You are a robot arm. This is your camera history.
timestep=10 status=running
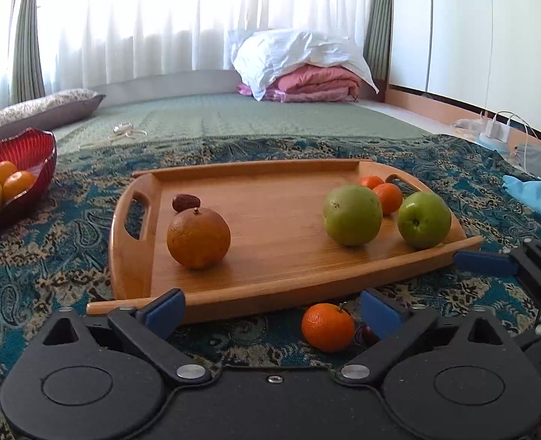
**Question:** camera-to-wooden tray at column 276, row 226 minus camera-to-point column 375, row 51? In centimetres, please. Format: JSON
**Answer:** {"result_cm": -123.3}

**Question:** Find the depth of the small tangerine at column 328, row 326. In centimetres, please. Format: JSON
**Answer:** {"result_cm": 16.4}

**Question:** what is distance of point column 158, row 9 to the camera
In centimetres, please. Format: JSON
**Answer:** {"result_cm": 115.7}

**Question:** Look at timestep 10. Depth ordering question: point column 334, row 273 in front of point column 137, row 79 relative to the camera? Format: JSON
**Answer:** {"result": true}

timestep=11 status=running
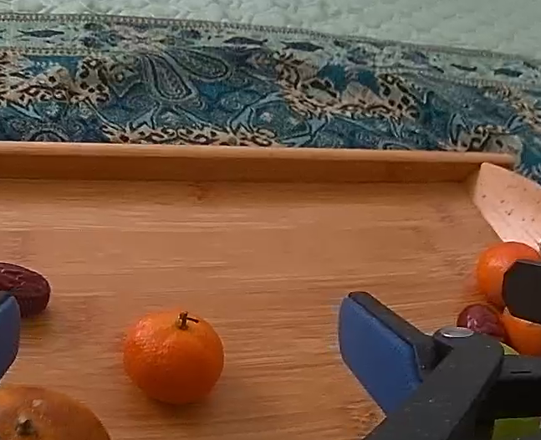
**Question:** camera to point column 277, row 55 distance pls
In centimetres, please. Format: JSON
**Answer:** {"result_cm": 48.5}

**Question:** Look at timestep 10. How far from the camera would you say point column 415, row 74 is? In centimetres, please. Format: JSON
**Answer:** {"result_cm": 129.7}

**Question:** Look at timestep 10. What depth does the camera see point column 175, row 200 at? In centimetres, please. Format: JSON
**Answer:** {"result_cm": 29.5}

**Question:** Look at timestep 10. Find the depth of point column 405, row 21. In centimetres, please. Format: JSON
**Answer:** {"result_cm": 122.2}

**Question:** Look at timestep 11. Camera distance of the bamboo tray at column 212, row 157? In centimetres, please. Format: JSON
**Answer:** {"result_cm": 33.2}

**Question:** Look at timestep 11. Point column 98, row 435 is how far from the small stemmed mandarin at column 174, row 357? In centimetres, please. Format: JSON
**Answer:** {"result_cm": 5.0}

